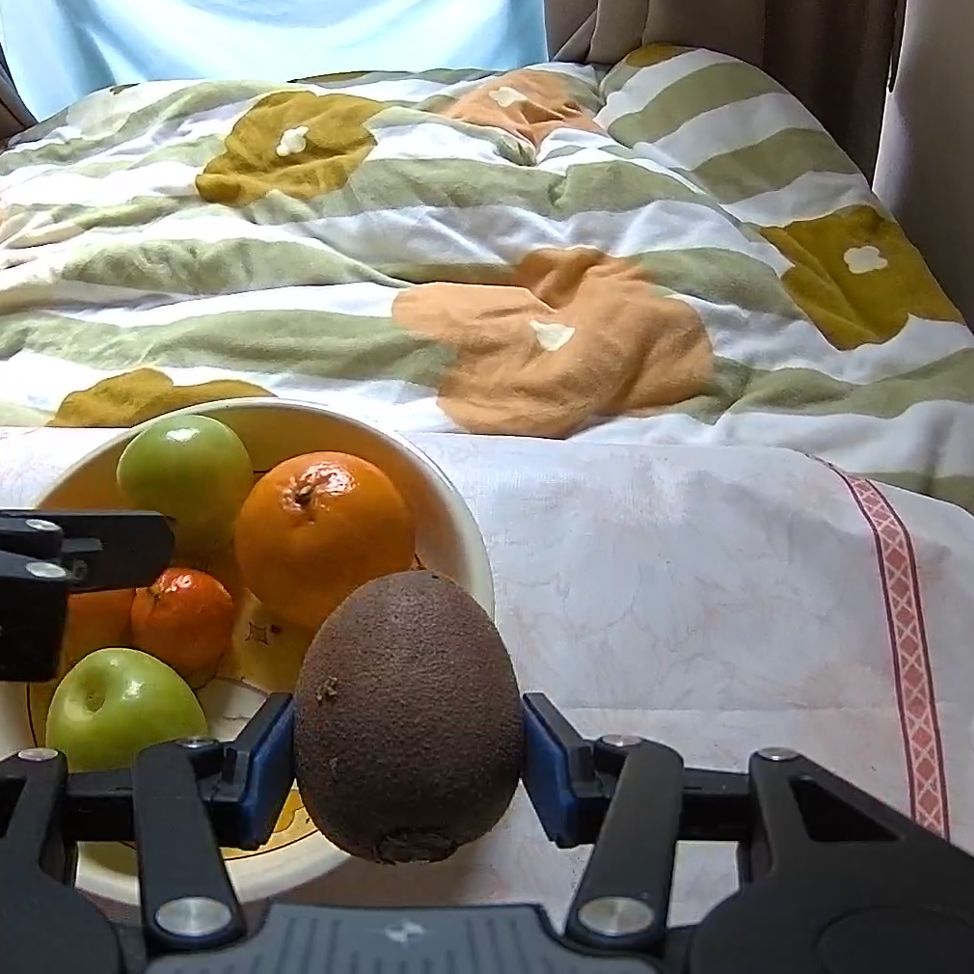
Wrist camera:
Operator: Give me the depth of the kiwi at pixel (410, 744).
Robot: About 11 centimeters
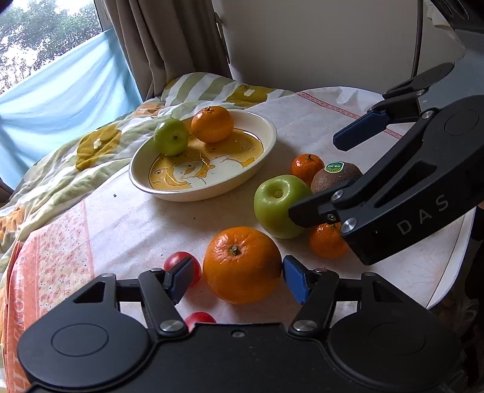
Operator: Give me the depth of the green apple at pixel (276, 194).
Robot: About 18 centimeters
